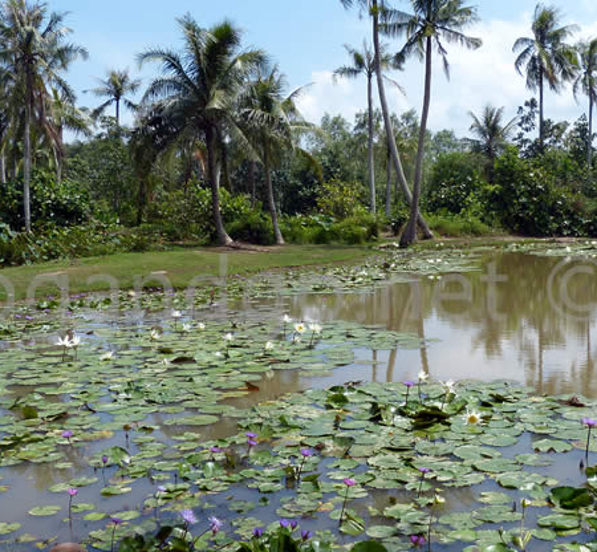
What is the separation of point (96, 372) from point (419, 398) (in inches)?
118

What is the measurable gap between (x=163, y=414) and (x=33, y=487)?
136 cm

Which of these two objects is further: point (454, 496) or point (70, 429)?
point (70, 429)

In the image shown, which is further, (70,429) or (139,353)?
(139,353)

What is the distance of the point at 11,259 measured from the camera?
17758 mm

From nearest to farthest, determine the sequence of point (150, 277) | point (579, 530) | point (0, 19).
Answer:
1. point (579, 530)
2. point (150, 277)
3. point (0, 19)

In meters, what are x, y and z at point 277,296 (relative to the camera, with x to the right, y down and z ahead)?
(-0.38, 0.37, 12.76)

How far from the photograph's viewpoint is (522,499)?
140 inches

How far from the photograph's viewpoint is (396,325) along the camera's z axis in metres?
9.33

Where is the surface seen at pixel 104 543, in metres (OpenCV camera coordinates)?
(-0.91, 1.24, 3.21)

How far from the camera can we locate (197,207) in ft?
91.6

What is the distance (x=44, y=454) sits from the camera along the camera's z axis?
4350mm

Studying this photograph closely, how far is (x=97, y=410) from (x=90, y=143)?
1679 inches

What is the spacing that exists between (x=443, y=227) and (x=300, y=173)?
531 inches

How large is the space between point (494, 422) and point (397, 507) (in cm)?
152

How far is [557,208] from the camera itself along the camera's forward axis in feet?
102

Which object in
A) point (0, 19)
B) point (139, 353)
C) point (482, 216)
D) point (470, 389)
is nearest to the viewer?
point (470, 389)

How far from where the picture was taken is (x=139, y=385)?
5.89m

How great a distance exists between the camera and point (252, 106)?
26196 millimetres

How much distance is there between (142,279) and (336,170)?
31.4 m

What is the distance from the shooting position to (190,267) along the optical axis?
17975 millimetres

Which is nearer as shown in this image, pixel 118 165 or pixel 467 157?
pixel 118 165

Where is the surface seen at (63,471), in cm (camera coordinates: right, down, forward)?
(-141, 117, 413)
